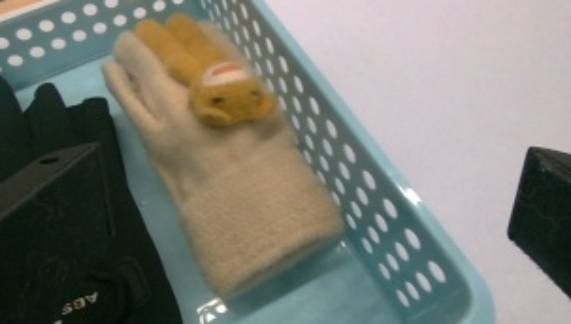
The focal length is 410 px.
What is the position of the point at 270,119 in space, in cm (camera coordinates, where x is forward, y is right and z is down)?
(21.9, -0.8, -2.3)

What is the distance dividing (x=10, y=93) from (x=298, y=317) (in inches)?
8.69

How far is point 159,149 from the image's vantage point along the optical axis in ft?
0.727

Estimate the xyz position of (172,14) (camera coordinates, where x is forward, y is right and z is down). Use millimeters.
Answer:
(307, -85, -111)

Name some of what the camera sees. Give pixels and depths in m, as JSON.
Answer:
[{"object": "basket", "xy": [411, 226], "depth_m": 0.157}, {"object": "cream knitted glove", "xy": [244, 189], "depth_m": 0.198}, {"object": "black glove", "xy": [6, 132], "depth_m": 0.232}]

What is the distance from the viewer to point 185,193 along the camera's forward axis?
21.0 centimetres

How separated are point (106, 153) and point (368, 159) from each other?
5.86 inches

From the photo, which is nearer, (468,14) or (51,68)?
(51,68)

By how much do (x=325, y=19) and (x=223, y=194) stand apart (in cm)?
18.6

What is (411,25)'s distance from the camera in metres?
0.316

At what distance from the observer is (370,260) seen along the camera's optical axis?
0.692 feet

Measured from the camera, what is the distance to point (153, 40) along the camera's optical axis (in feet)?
0.864

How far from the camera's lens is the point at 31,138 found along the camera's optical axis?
0.233m

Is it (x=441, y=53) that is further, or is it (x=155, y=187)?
(x=441, y=53)

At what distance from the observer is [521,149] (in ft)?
0.858

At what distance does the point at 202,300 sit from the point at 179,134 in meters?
0.088

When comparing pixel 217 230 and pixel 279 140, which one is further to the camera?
pixel 279 140

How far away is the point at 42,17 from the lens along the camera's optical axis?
263mm
